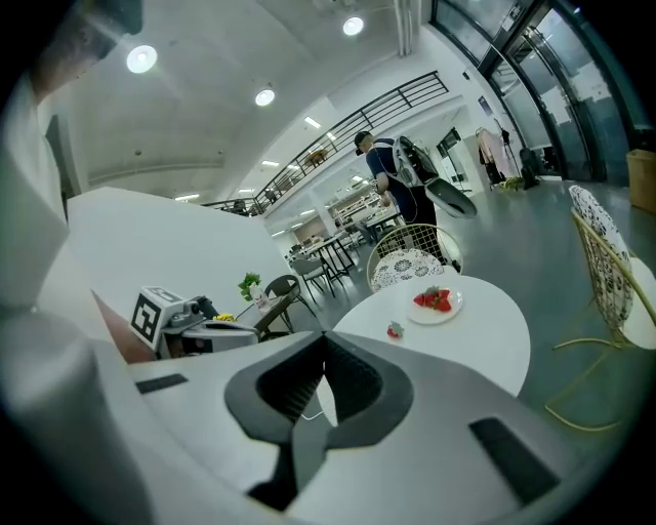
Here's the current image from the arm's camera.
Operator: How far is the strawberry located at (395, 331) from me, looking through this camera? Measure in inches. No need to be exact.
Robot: Approximately 13 in.
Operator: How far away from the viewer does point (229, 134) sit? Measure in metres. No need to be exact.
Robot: Around 3.57 m.
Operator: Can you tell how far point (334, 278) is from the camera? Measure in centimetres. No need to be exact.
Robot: Looks like 312 cm.
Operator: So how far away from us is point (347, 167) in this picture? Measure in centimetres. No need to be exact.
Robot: It's about 419 cm away.
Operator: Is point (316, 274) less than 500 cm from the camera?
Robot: yes
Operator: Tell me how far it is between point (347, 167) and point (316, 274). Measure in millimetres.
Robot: approx 3529 mm
